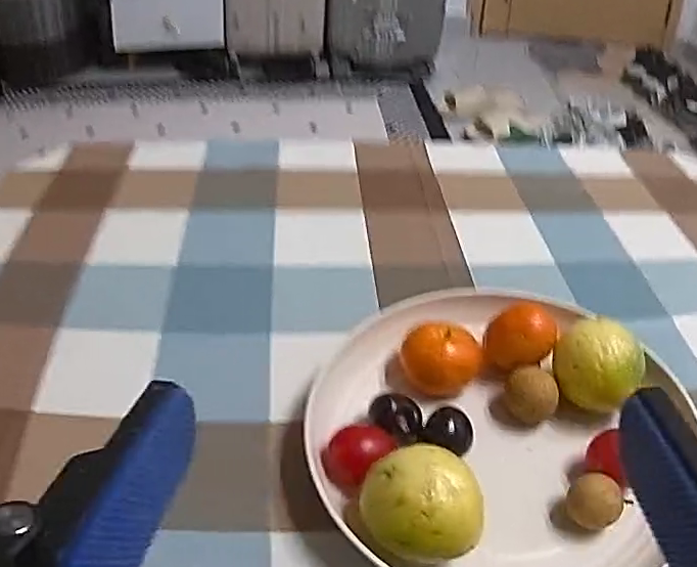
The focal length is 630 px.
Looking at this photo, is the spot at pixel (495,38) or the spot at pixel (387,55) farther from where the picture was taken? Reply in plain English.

The spot at pixel (495,38) is the more distant one.

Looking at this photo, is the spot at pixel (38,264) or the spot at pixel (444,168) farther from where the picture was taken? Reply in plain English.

The spot at pixel (444,168) is the more distant one.

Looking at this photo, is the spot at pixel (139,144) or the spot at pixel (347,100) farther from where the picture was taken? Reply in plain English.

The spot at pixel (347,100) is the more distant one.

